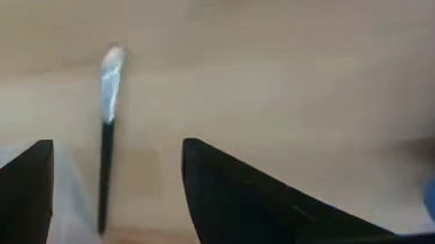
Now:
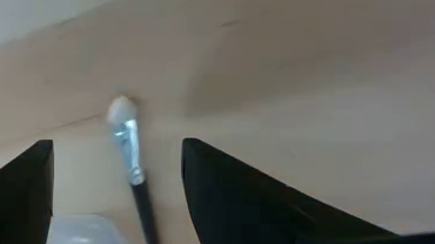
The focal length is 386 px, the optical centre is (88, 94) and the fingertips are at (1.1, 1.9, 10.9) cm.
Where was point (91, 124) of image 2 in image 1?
[84, 67]
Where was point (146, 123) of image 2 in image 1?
[128, 70]
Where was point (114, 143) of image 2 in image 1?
[99, 85]
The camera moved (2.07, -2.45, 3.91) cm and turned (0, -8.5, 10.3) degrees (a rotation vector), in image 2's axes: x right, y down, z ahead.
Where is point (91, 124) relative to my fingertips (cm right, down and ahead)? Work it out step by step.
Same point in image 1: (84, 67)
Lens distortion: small
Corrected for the turn = (84, 67) rotated by (0, 8.5, -10.3) degrees = (136, 63)
Shift in y = 63 - 124 = -61 px
Pixels from centre = 63 - 94 = -31 px
Depth = (focal length * move down - pixels from centre * move ahead) / shift = (386 * (-2.45) - (-31) * 3.91) / (-61) = (-945.7 - (-121.21)) / (-61) = -824.49 / (-61) = 13.5 cm
Right of the camera = (x - centre x) * depth / focal length = (91 - 88) * 13.5 / 386 = 0.1 cm
Down from the camera = (y - centre y) * depth / focal length = (124 - 94) * 13.5 / 386 = 1.0 cm
From the fingertips = (right, down, depth) - fingertips = (0.1, 1.0, 13.5) - (1.1, 1.9, 10.9) = (-1.0, -0.9, 2.6) cm
Between the fingers? no
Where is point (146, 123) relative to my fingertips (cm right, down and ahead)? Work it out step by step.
Same point in image 1: (128, 70)
Lens distortion: small
Corrected for the turn = (128, 70) rotated by (0, 8.5, -10.3) degrees = (182, 57)
Shift in y = 57 - 123 = -66 px
Pixels from centre = 57 - 94 = -37 px
Depth = (focal length * move down - pixels from centre * move ahead) / shift = (386 * (-2.45) - (-37) * 3.91) / (-66) = (-945.7 - (-144.67)) / (-66) = -801.03 / (-66) = 12.1 cm
Right of the camera = (x - centre x) * depth / focal length = (146 - 88) * 12.1 / 386 = 1.8 cm
Down from the camera = (y - centre y) * depth / focal length = (123 - 94) * 12.1 / 386 = 0.9 cm
From the fingertips = (right, down, depth) - fingertips = (1.8, 0.9, 12.1) - (1.1, 1.9, 10.9) = (0.7, -1.0, 1.2) cm
Between the fingers? maybe
